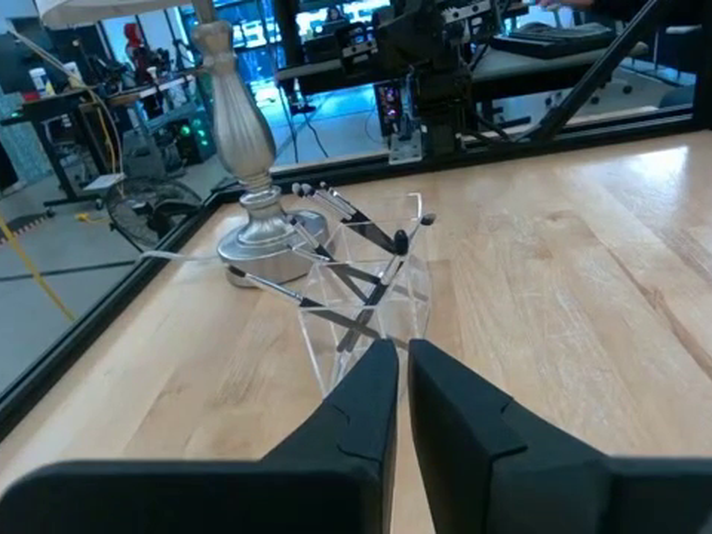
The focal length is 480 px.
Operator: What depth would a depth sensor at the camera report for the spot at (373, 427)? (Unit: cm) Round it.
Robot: about 7 cm
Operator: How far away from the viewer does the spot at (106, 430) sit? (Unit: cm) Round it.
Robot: about 35 cm
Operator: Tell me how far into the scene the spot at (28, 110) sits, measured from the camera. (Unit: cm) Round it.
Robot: about 419 cm
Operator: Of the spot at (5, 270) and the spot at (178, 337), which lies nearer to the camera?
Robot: the spot at (178, 337)
